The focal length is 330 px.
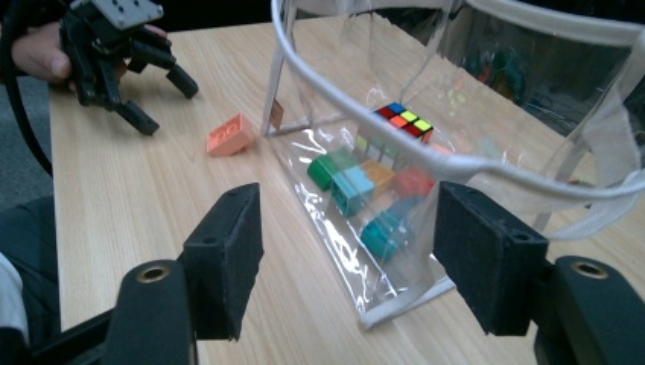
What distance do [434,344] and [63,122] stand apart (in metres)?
0.441

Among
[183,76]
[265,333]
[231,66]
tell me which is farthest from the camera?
[231,66]

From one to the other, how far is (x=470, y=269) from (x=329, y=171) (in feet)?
0.852

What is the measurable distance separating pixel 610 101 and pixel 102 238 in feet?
1.245

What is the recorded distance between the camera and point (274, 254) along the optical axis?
28.6 centimetres

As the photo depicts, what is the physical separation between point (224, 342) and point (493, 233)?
0.716 ft

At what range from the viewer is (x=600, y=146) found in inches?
8.02

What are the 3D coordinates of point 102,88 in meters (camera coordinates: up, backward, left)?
(0.096, -0.336, 0.224)

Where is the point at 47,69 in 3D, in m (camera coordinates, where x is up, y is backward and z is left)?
(0.122, -0.352, 0.293)

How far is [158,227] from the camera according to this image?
0.959 ft

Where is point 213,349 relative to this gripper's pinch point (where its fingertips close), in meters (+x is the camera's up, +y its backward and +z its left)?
(-0.110, -0.118, 0.084)

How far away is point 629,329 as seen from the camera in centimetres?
5.2

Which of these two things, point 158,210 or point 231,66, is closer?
point 158,210

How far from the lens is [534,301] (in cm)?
7.1

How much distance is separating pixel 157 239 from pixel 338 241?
15.8cm

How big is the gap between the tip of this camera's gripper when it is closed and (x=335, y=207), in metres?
0.218

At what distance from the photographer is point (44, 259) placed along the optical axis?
31.9 cm

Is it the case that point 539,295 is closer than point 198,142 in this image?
Yes

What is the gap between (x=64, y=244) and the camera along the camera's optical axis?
0.271 metres

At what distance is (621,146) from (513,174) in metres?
0.123

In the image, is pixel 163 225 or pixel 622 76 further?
pixel 163 225

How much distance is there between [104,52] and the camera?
13.26 inches

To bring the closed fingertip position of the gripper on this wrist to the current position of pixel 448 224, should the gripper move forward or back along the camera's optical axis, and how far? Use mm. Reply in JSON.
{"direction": "back", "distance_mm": 20}

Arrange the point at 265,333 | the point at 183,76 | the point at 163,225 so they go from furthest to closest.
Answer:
1. the point at 183,76
2. the point at 163,225
3. the point at 265,333

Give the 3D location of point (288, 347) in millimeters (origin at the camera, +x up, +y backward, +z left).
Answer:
(-118, -236, 24)

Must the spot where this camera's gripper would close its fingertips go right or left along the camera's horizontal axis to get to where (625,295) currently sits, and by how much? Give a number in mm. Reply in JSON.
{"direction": "right", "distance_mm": 45}

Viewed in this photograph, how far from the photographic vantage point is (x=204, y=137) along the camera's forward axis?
0.380 metres
